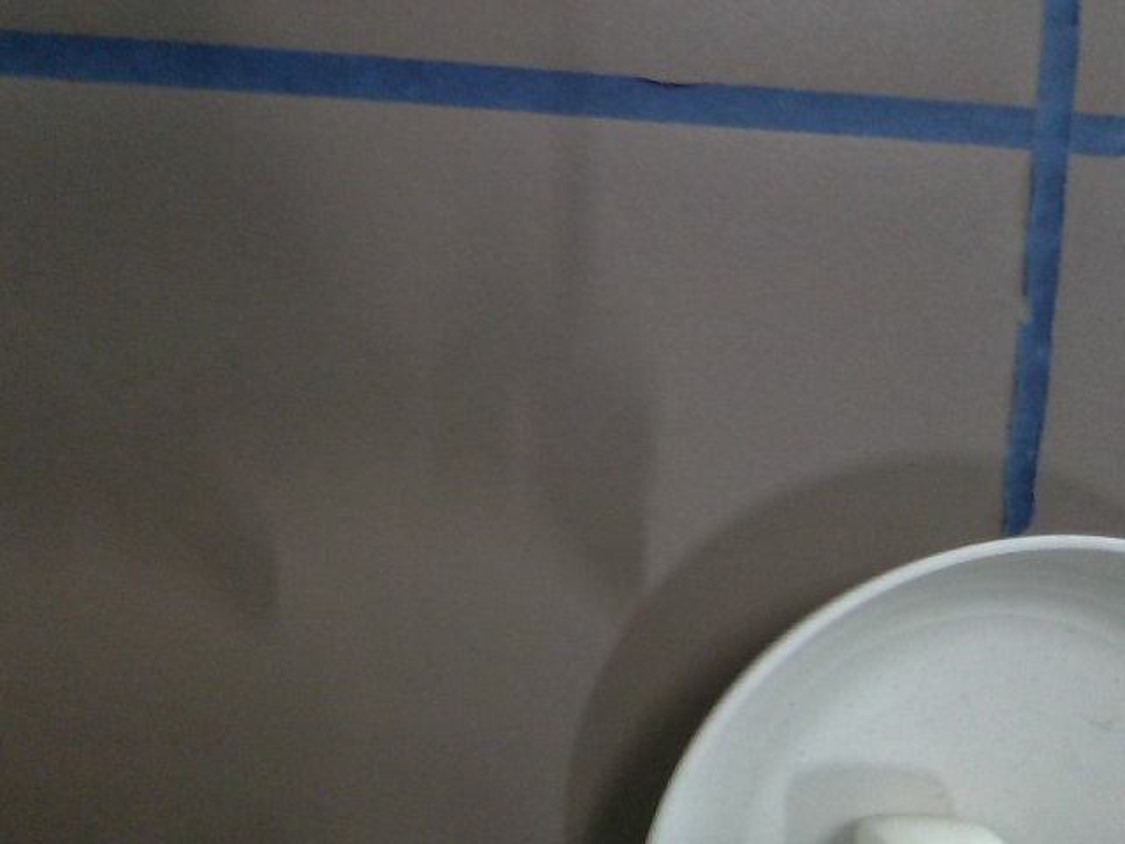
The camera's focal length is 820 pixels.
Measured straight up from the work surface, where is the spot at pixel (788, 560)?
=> Its height is 0.000 metres.
